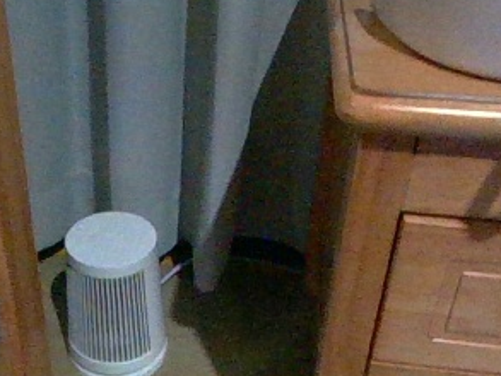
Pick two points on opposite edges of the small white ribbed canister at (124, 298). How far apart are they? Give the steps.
Real span: about 11.1 cm
Edge pixels: (67, 300), (161, 297)
Span in pixels = sqrt((161 - 67)^2 + (300 - 297)^2) = 94 px
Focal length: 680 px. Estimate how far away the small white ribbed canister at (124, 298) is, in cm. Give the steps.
Depth = focal length * real span / span in pixels = 680 * 11.1 / 94 = 80.3 cm
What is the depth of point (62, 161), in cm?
94.1
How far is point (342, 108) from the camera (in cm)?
43.1
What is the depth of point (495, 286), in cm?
49.3
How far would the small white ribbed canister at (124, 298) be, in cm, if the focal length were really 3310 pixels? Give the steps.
Depth = focal length * real span / span in pixels = 3310 * 11.1 / 94 = 390.9 cm
